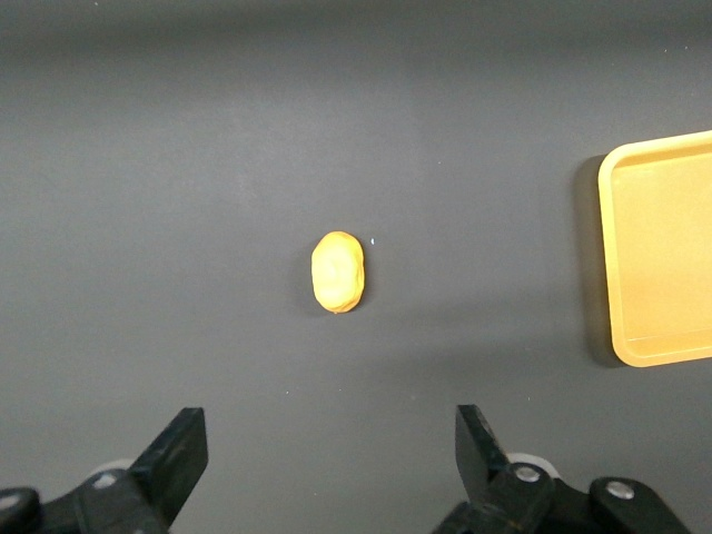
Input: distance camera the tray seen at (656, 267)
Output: roughly 51.4 cm
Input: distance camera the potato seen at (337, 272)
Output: roughly 47.5 cm
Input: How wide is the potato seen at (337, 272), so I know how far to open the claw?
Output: roughly 6.1 cm
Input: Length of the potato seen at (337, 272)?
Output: roughly 9.2 cm
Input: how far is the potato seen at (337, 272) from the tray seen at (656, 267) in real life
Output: roughly 38.4 cm
